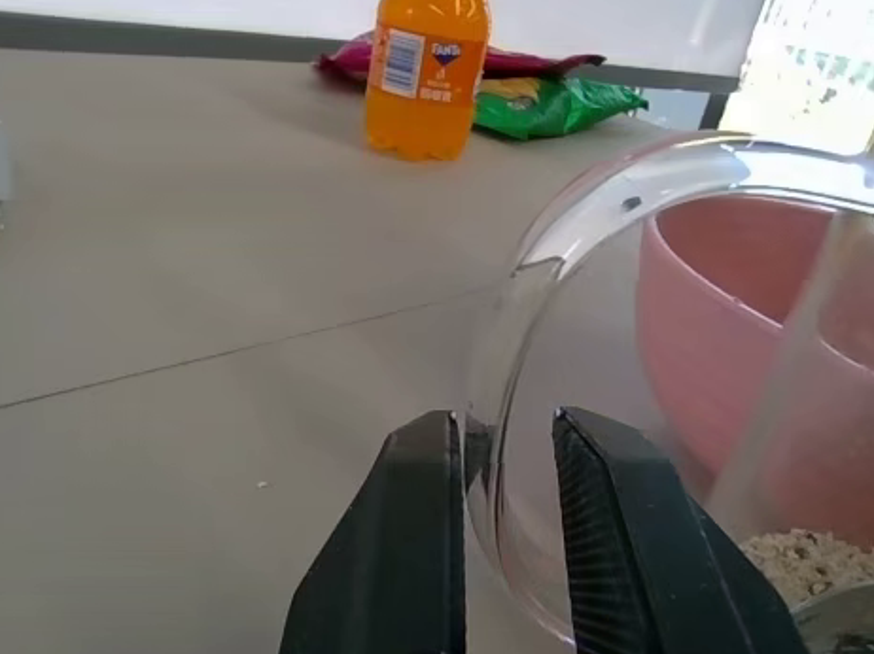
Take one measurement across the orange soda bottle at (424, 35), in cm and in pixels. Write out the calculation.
Physical span: about 6.2 cm
Edges: (376, 27), (488, 46)
Span in the image = sqrt((488 - 376)^2 + (46 - 27)^2) = 114 px
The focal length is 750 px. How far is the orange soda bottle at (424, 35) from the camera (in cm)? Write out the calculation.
Depth = focal length * physical span / span in the image = 750 * 6.2 / 114 = 40.8 cm
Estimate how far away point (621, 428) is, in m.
0.086
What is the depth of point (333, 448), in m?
0.177
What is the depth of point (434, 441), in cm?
8.1
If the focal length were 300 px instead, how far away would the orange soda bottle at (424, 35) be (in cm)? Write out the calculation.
Depth = focal length * physical span / span in the image = 300 * 6.2 / 114 = 16.3 cm
